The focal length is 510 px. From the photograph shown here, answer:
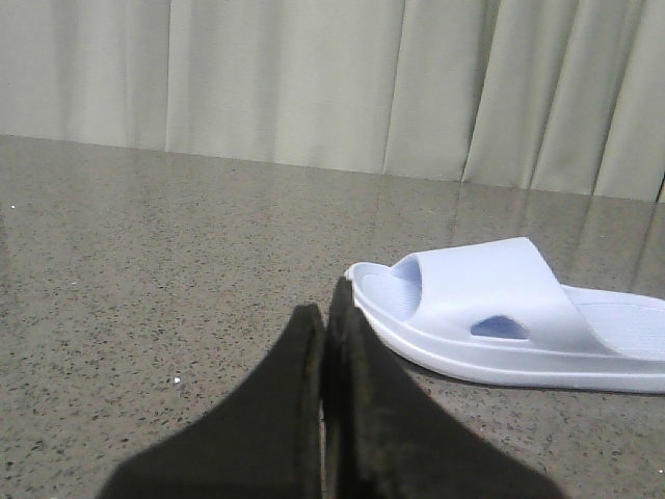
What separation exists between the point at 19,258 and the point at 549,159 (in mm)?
659

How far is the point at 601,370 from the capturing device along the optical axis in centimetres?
28.5

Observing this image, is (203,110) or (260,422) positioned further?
(203,110)

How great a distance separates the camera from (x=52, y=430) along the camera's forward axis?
220mm

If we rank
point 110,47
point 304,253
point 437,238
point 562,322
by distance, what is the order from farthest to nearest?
point 110,47 > point 437,238 > point 304,253 > point 562,322

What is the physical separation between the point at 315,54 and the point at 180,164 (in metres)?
0.234

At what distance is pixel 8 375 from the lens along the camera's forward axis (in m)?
0.251

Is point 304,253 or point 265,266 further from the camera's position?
point 304,253

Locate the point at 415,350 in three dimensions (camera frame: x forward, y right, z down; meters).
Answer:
(0.284, 0.046, 0.069)

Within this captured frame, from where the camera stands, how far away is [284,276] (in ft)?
1.271

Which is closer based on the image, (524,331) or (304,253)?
(524,331)

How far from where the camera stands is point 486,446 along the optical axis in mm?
68

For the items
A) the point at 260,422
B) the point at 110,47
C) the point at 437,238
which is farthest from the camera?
the point at 110,47

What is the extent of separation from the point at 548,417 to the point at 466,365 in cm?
4.7

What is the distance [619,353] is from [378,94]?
50.1cm

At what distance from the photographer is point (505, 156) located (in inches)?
28.75

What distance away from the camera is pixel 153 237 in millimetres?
434

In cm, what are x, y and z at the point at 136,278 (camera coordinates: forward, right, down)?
(36.1, -13.9, 3.6)

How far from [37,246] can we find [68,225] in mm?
52

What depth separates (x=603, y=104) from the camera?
0.720 metres

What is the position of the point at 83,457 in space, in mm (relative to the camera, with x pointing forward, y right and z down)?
(209, -101, 94)

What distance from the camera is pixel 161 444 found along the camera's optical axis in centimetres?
6.3
